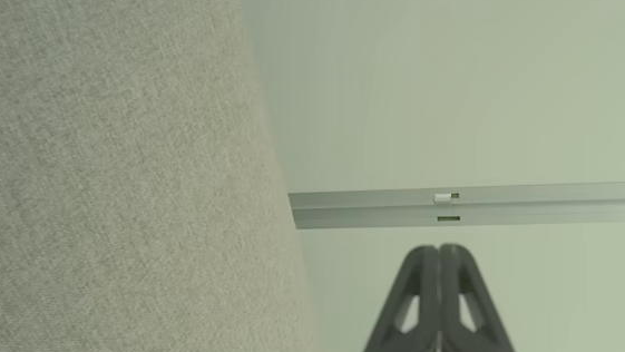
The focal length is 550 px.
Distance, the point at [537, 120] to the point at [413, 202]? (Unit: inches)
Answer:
Approximately 8.3 in.
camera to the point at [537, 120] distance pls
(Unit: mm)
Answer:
685 mm, roughly.
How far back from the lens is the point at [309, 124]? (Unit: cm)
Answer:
About 77.1 cm.
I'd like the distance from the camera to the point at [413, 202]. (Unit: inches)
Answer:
About 31.0 in.
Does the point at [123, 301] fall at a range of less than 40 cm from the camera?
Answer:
Yes
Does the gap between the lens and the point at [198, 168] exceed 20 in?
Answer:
No
